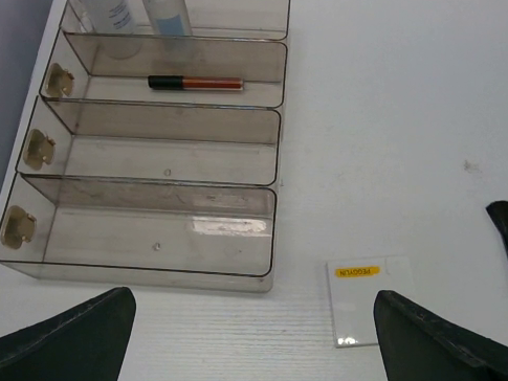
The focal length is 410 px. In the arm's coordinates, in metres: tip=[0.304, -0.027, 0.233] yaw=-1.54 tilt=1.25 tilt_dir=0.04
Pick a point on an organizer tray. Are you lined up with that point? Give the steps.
Organizer tray: at (148, 273)
Spot straight below the gripper: (265, 361)
Gap right in the image ≈ -0.097 m
Gap up in the image ≈ 0.066 m
Image right, in the arm's axes = (cos(yaw), sin(yaw)) = (cos(-1.54), sin(-1.54)) = (0.031, -1.000)
Image up, in the arm's axes = (-sin(yaw), cos(yaw)) = (1.000, 0.031)
Move = gap right × image right + gap up × image up = -0.097 × (0.031, -1.000) + 0.066 × (1.000, 0.031) = (0.063, 0.099) m
New position = tip + move = (0.304, -0.027) + (0.063, 0.099) = (0.367, 0.072) m
Length of the move = √(0.063² + 0.099²) = 0.117 m
Lined up (within 0.02 m)? 0.117 ≥ 0.02, so no
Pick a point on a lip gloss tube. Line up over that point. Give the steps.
Lip gloss tube: at (195, 84)
Spot straight below the gripper: (265, 361)
Gap right in the image ≈ -0.078 m
Gap up in the image ≈ 0.286 m
Image right, in the arm's axes = (cos(yaw), sin(yaw)) = (cos(-1.54), sin(-1.54)) = (0.031, -1.000)
Image up, in the arm's axes = (-sin(yaw), cos(yaw)) = (1.000, 0.031)
Move = gap right × image right + gap up × image up = -0.078 × (0.031, -1.000) + 0.286 × (1.000, 0.031) = (0.284, 0.087) m
New position = tip + move = (0.304, -0.027) + (0.284, 0.087) = (0.588, 0.060) m
Length of the move = √(0.284² + 0.087²) = 0.297 m
Lined up before moving (within 0.02 m)? 0.297 ≥ 0.02, so no
